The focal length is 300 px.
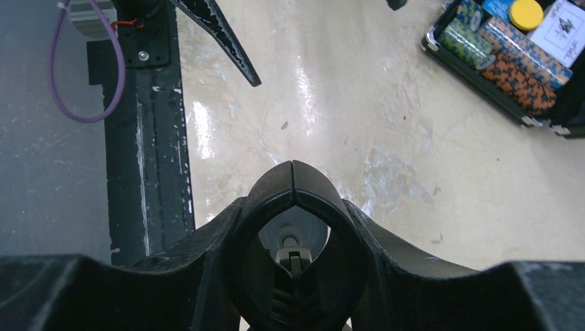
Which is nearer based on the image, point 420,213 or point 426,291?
point 426,291

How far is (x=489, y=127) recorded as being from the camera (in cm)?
44.6

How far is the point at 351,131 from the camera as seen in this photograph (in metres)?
0.44

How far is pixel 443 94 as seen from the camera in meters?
0.45

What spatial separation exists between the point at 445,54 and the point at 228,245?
442mm

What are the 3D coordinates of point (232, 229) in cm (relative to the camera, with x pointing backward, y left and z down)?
(-10.4, 2.3, 2.1)

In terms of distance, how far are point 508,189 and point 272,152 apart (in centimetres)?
35.0

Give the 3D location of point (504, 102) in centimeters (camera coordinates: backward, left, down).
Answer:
(-41.7, -29.1, -9.5)

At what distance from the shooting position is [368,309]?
0.09 m

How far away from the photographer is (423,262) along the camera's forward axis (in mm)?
72

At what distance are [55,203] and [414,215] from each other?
0.50 meters

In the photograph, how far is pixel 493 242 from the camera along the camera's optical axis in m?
0.43

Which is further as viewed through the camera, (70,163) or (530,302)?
(70,163)

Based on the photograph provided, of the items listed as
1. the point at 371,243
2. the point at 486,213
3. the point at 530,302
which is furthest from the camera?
the point at 486,213

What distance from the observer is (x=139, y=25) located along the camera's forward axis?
43.3 centimetres

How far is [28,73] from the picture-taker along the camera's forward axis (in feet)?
1.38

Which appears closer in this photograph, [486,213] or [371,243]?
[371,243]

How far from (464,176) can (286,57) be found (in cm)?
31.6

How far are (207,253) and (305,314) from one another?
4.9 centimetres

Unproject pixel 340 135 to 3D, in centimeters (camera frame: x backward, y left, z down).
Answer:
(-43.6, -6.1, -5.0)

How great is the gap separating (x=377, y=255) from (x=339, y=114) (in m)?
0.38

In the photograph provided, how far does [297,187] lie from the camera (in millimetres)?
99

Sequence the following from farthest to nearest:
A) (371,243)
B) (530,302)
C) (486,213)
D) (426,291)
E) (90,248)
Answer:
(486,213) → (90,248) → (371,243) → (426,291) → (530,302)
